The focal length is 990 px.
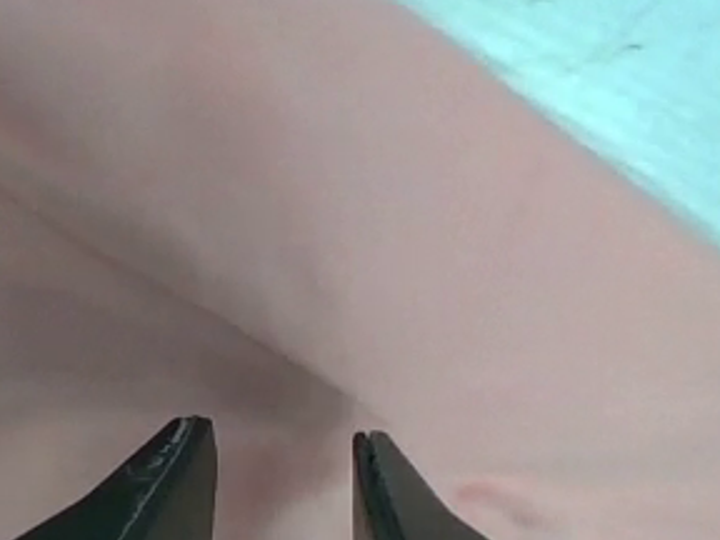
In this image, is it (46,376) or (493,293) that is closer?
(46,376)

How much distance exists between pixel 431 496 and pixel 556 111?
103mm

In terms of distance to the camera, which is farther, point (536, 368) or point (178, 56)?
point (536, 368)

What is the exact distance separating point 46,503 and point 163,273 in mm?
48

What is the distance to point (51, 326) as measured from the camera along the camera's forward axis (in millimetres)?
164

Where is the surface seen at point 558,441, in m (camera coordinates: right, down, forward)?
(0.046, 0.040, 0.231)

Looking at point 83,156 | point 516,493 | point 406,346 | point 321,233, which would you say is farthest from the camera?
point 516,493

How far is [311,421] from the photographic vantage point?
19.7 cm

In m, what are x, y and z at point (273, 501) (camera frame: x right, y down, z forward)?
(-0.018, 0.048, 0.201)

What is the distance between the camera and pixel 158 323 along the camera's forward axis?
17.4 centimetres

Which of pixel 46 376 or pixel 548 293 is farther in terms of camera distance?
pixel 548 293

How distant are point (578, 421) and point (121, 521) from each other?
15.3 cm

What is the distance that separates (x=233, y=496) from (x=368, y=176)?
7.0 centimetres

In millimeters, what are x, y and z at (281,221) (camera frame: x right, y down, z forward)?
(-14, -8, 175)

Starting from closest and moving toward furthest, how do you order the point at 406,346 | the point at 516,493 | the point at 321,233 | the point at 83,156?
the point at 83,156 < the point at 321,233 < the point at 406,346 < the point at 516,493

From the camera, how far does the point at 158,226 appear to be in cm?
16.5

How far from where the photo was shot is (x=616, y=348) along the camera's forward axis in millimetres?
229

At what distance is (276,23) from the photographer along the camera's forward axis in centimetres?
16.0

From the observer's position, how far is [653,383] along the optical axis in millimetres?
240

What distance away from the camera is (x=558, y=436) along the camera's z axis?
23.0 cm

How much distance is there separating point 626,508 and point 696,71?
111 mm

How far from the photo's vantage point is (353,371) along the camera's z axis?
0.646ft

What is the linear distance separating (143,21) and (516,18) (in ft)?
0.224
